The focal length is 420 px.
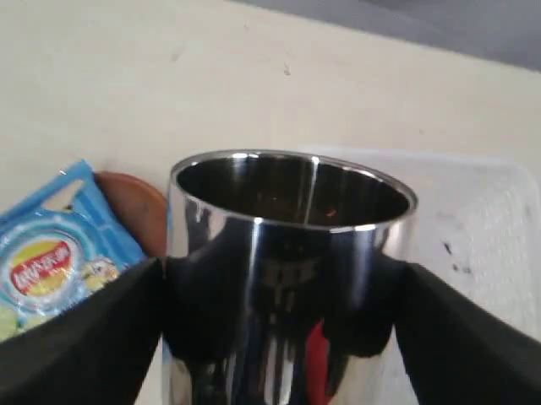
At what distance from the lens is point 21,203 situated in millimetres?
329

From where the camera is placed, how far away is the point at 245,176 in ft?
0.48

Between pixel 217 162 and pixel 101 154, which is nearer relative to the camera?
pixel 217 162

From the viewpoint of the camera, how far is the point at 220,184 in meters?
0.14

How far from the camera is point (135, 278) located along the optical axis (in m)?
0.10

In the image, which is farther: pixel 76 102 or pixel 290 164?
pixel 76 102

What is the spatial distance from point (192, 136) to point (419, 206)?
202 mm

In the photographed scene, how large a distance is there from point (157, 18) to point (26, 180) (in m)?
0.20

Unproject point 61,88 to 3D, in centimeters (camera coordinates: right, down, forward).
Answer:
(-19.9, -9.3, 40.1)

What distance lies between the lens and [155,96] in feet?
1.27

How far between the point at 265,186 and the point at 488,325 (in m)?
0.08

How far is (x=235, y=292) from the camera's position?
0.09 metres

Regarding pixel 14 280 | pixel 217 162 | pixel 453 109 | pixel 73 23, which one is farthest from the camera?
pixel 73 23

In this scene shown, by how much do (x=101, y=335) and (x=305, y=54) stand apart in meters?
0.35

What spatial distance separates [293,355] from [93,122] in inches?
13.84

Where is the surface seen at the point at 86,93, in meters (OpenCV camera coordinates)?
(-0.173, -0.088, 0.396)

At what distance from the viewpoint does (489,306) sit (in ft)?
1.00

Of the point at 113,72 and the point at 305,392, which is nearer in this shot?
the point at 305,392

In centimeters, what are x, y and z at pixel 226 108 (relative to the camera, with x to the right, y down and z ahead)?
(-4.0, -7.0, 37.7)

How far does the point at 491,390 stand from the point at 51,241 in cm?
30.7

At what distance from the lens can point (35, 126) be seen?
39.0cm

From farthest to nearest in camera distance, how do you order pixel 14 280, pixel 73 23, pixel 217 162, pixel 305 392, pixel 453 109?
pixel 73 23
pixel 453 109
pixel 14 280
pixel 217 162
pixel 305 392

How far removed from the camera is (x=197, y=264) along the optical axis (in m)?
0.09
